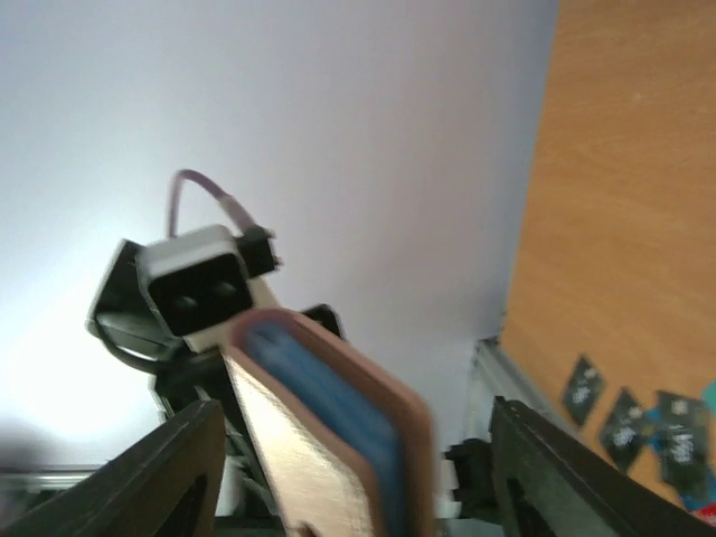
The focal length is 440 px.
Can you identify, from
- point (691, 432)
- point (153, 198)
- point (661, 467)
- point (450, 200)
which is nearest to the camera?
point (691, 432)

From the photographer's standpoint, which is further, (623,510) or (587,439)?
(587,439)

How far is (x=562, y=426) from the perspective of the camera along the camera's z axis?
56.6 cm

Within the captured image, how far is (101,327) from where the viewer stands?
10.72 inches

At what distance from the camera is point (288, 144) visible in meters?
0.689

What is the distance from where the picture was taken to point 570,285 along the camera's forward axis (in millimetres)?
561

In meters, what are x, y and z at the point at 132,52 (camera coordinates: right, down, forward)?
(-0.317, -0.305, 0.622)

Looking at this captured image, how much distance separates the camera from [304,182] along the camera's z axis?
0.710 metres

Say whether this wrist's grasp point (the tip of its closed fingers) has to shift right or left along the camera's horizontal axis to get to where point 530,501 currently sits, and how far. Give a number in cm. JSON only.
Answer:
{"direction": "right", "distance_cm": 3.2}

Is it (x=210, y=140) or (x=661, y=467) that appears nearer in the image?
(x=661, y=467)

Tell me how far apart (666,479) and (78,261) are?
0.813 meters

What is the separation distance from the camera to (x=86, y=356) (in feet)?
2.452

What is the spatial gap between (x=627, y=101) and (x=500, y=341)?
42.3cm

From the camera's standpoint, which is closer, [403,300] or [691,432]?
[691,432]

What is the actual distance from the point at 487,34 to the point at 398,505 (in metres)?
0.730

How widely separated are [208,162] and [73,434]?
0.555m

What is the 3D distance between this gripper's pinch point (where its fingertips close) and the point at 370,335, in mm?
724

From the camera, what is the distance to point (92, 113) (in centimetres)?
63.8

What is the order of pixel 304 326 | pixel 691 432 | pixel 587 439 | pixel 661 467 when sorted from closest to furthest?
pixel 304 326 → pixel 691 432 → pixel 661 467 → pixel 587 439

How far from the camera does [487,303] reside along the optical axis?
811 millimetres

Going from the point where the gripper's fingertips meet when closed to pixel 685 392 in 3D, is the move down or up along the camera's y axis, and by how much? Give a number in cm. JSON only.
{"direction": "down", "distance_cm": 7.8}

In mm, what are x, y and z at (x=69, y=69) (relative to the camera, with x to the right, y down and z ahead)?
(-405, -278, 618)

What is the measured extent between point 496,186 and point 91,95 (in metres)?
0.640

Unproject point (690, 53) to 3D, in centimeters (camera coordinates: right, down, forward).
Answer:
(30.4, -19.2, 39.4)

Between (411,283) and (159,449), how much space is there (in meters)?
0.727

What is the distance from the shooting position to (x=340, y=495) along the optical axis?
0.295ft

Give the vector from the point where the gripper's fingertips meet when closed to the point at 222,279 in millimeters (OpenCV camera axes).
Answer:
(-59, -28, 100)
